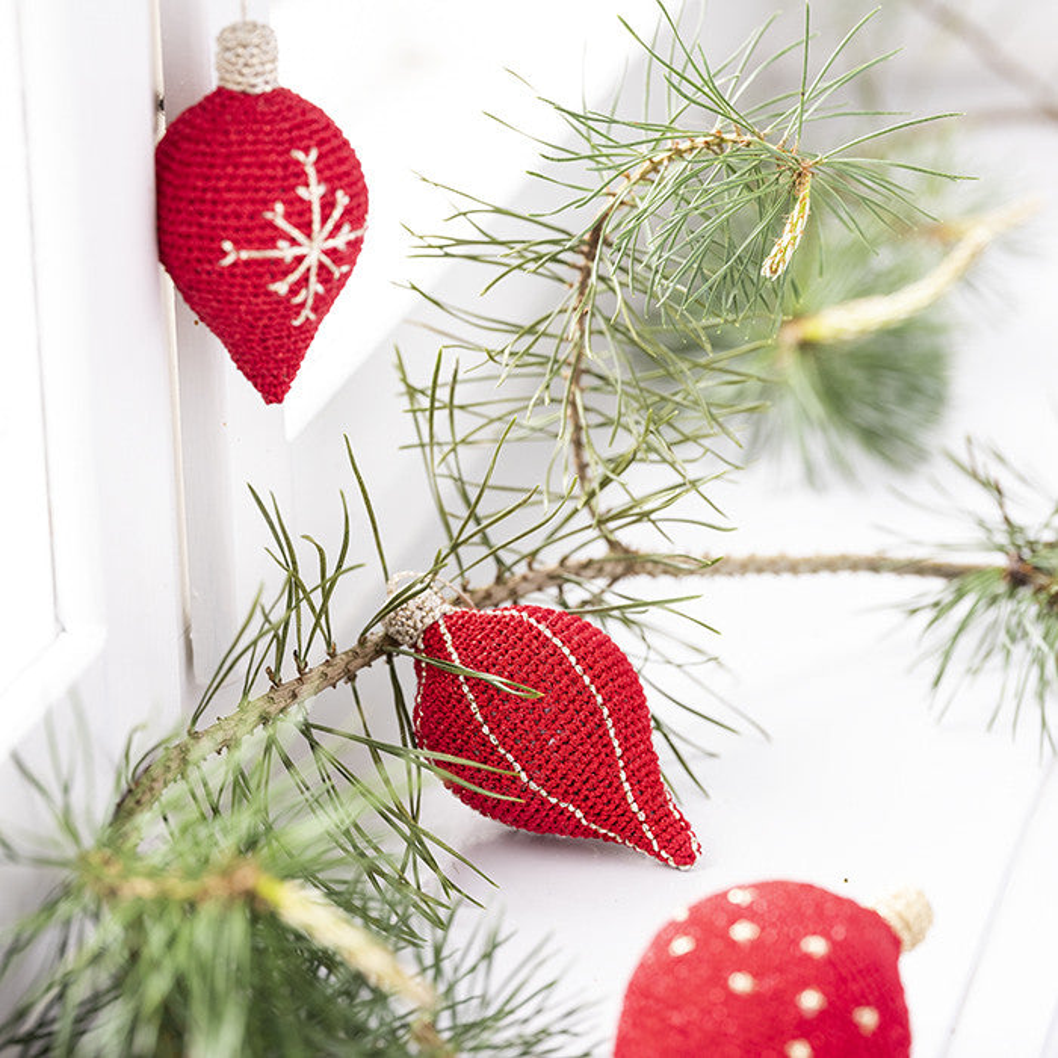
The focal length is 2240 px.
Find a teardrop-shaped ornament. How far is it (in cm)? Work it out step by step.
Position in the image: (259, 212)
Opposite edges: (244, 21), (274, 402)
Span in the image = √((274 − 244)² + (402 − 21)²) = 382 px
True span ≈ 10.3 cm
Depth = focal length × true span / span in the image = 2240 × 10.3 / 382 = 60.4 cm
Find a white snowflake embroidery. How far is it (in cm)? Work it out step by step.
Position in the image: (303, 241)
Opposite edges: (293, 325), (318, 151)
Span in the image = √((318 − 293)² + (325 − 151)²) = 176 px
True span ≈ 4.8 cm
Depth = focal length × true span / span in the image = 2240 × 4.8 / 176 = 61.1 cm
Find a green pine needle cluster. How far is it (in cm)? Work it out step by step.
Position in the image: (1002, 602)
Opposite edges: (993, 723), (999, 454)
Span in the image = √((999 − 993)² + (723 − 454)²) = 269 px
True span ≈ 9.8 cm
Depth = focal length × true span / span in the image = 2240 × 9.8 / 269 = 81.6 cm
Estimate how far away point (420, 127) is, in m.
0.886
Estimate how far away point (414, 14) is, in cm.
92.0
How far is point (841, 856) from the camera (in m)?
0.711
